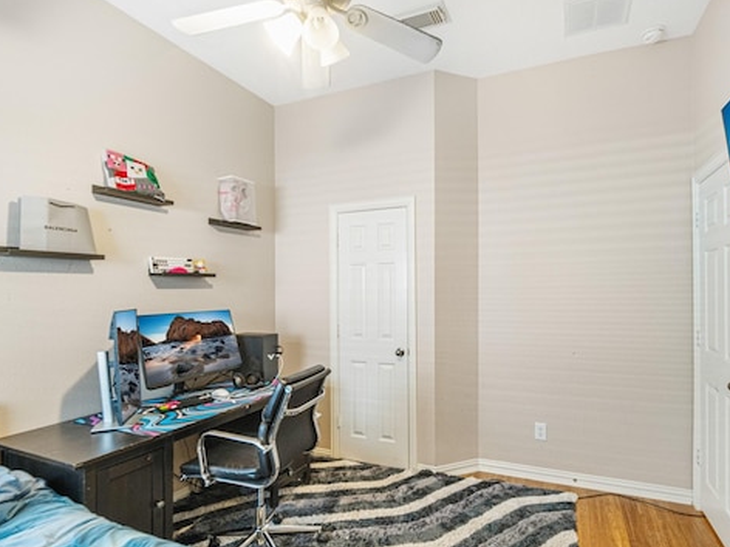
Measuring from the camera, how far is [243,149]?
3.29 m

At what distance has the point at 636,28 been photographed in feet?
7.68

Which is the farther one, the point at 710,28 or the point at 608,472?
the point at 608,472

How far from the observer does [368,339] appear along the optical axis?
3117 mm

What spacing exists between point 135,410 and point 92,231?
1.00 metres

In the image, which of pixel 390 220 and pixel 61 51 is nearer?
pixel 61 51

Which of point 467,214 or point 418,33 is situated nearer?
point 418,33

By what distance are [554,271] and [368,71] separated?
2044 millimetres

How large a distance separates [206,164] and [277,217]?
77 cm

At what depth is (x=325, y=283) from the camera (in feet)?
10.9

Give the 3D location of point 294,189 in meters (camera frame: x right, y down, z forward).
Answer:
(-0.60, -0.73, 3.51)

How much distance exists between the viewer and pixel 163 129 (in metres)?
2.69

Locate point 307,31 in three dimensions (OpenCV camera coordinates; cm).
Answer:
(-25, -108, 180)

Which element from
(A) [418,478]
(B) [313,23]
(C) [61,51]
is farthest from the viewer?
(A) [418,478]

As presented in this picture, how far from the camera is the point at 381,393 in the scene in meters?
3.05

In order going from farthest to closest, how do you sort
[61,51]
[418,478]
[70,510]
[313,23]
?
[418,478], [61,51], [313,23], [70,510]

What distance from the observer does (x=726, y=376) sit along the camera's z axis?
1.84 m

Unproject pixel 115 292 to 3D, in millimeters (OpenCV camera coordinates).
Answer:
(-1429, 118, 2387)

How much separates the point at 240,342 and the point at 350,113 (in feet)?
6.64

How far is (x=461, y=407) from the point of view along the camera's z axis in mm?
2892

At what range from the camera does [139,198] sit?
245 cm

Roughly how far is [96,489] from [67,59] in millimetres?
2121

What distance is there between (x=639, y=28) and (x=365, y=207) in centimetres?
215
